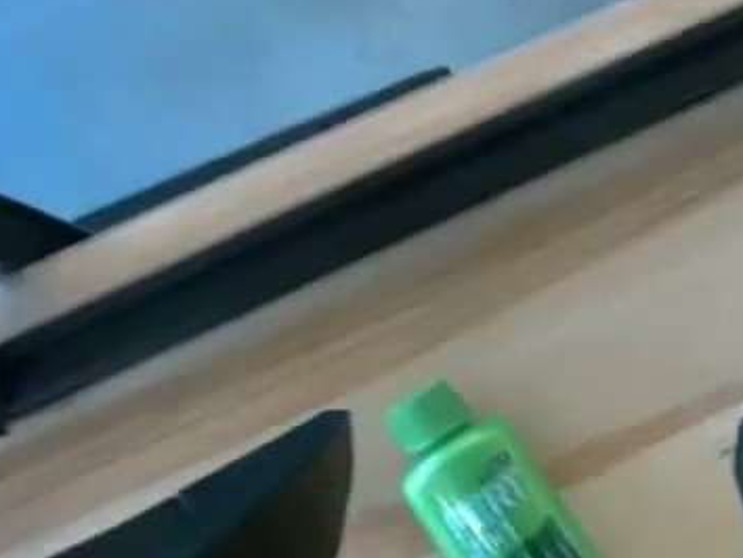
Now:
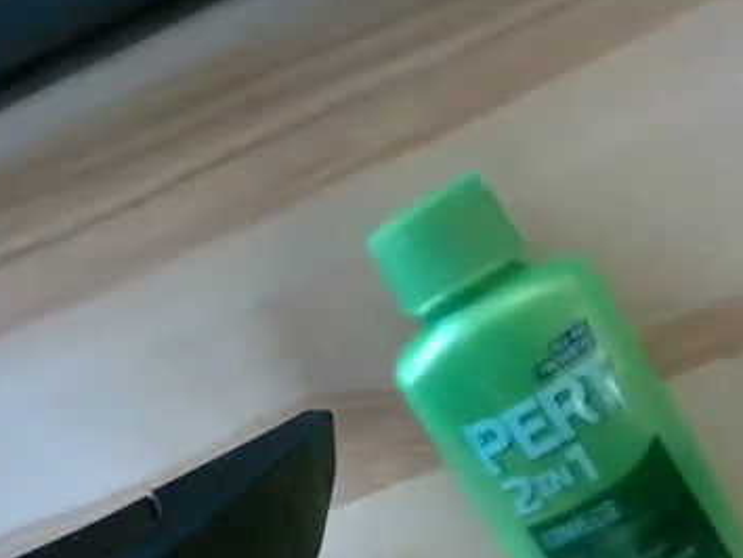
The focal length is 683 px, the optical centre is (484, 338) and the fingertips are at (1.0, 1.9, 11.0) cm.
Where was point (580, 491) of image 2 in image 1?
[508, 547]
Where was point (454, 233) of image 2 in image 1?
[432, 408]
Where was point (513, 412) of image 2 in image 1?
[469, 503]
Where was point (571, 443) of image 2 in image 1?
[501, 518]
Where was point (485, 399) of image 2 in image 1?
[453, 496]
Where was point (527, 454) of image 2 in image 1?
[477, 526]
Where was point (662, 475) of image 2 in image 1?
[554, 536]
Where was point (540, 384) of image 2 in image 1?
[482, 486]
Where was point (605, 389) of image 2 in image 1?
[519, 488]
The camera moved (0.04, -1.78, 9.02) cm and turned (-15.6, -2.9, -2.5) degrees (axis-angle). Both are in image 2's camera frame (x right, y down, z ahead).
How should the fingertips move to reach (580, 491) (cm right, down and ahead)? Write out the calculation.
In image 1: (508, 547)
Lens distortion: small
With the camera's turn undone = (508, 547) rotated by (15.6, 2.9, 2.5) degrees = (536, 357)
Parallax in y = 357 - 491 = -134 px
Pixels from centre = 357 - 338 = 19 px
Depth = (focal length · move down - pixels from centre · move ahead) / parallax = (683 · (-1.78) - 19 · 9.02) / (-134) = (-1215.74 - 171.38) / (-134) = -1387.12 / (-134) = 10.4 cm
Right of the camera = (x - centre x) · depth / focal length = (580 - 484) · 10.4 / 683 = 1.5 cm
Down from the camera = (y - centre y) · depth / focal length = (491 - 338) · 10.4 / 683 = 2.3 cm
From the fingertips = (right, down, depth) - fingertips = (1.5, 2.3, 10.4) - (1.0, 1.9, 11.0) = (0.5, 0.4, -0.6) cm
Is that point where the fingertips would close? yes
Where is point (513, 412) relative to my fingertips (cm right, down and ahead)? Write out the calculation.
In image 1: (469, 503)
Lens distortion: small
With the camera's turn undone = (469, 503) rotated by (15.6, 2.9, 2.5) degrees = (501, 314)
Parallax in y = 314 - 412 = -98 px
Pixels from centre = 314 - 338 = -24 px
Depth = (focal length · move down - pixels from centre · move ahead) / parallax = (683 · (-1.78) - (-24) · 9.02) / (-98) = (-1215.74 - (-216.48)) / (-98) = -999.26 / (-98) = 10.2 cm
Right of the camera = (x - centre x) · depth / focal length = (513 - 484) · 10.2 / 683 = 0.4 cm
Down from the camera = (y - centre y) · depth / focal length = (412 - 338) · 10.2 / 683 = 1.1 cm
From the fingertips = (right, down, depth) - fingertips = (0.4, 1.1, 10.2) - (1.0, 1.9, 11.0) = (-0.6, -0.8, -0.8) cm
Is that point where the fingertips would close? maybe
